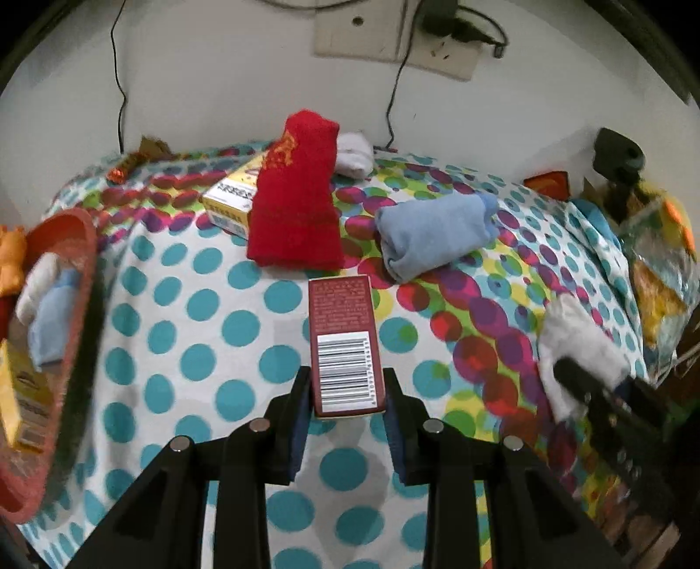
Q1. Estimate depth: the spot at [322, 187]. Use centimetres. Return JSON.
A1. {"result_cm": 13.8}

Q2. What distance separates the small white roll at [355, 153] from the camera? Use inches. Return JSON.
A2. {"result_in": 8.5}

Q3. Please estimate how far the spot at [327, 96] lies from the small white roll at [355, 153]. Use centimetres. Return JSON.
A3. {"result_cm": 10.0}

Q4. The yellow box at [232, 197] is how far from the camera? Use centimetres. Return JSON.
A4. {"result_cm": 17.5}

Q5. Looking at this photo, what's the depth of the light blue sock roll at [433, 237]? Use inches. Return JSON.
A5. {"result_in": 6.4}

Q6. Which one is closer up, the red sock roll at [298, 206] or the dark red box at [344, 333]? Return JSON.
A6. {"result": "dark red box"}

